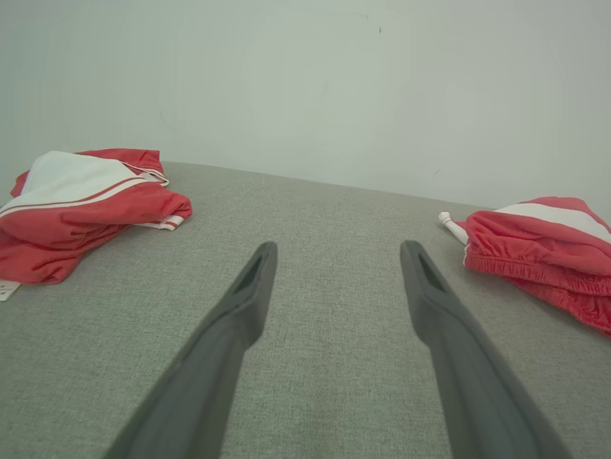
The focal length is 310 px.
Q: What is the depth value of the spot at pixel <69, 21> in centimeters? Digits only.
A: 62.8
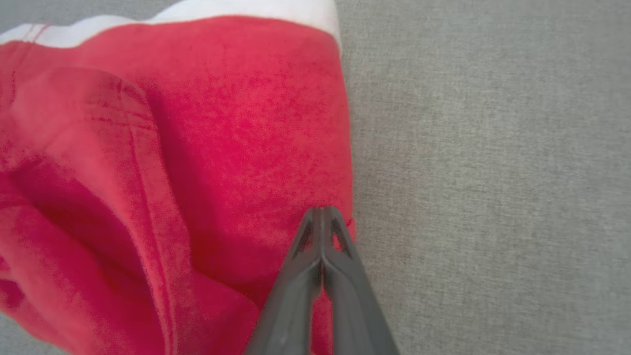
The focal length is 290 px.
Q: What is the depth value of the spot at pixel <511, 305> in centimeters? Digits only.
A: 11.0
